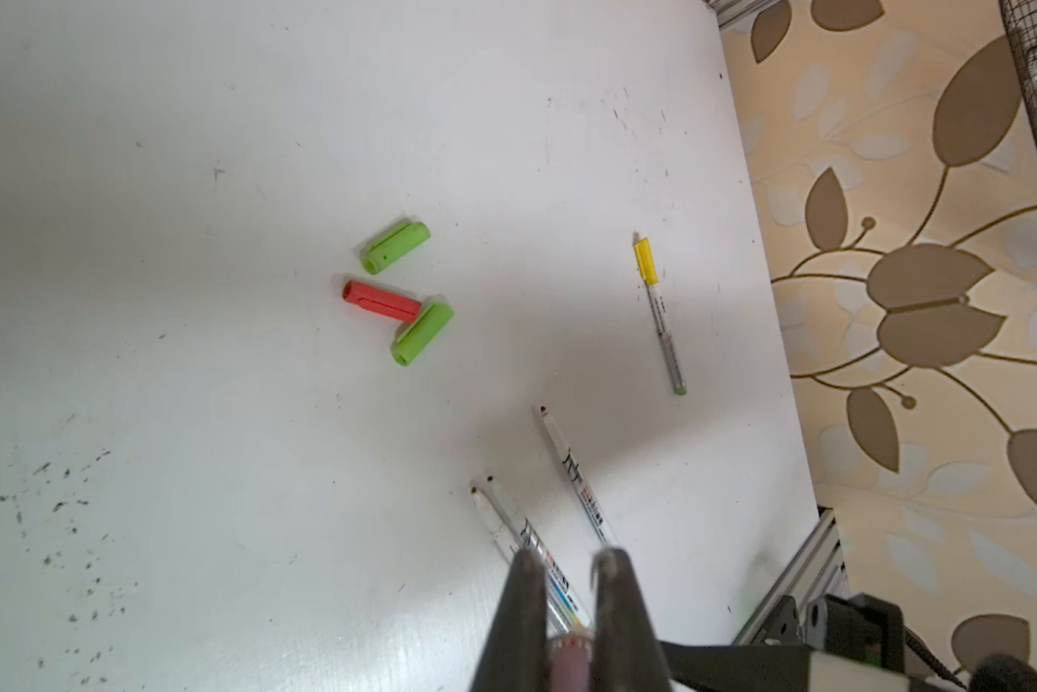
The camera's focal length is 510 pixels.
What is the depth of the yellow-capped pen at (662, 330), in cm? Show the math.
Actual size ≈ 13.9 cm
Edges: (639, 238), (679, 395)
Size in pixels = sqrt((679 - 639)^2 + (395 - 238)^2) = 162 px
Depth = focal length * actual size / size in pixels = 510 * 13.9 / 162 = 43.8 cm
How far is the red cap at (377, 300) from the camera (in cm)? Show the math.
Actual size ≈ 3.9 cm
Edges: (344, 290), (418, 313)
Size in pixels = sqrt((418 - 344)^2 + (313 - 290)^2) = 77 px
Depth = focal length * actual size / size in pixels = 510 * 3.9 / 77 = 25.8 cm
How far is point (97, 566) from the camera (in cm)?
17.7
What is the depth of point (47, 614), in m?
0.17
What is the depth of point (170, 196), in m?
0.21
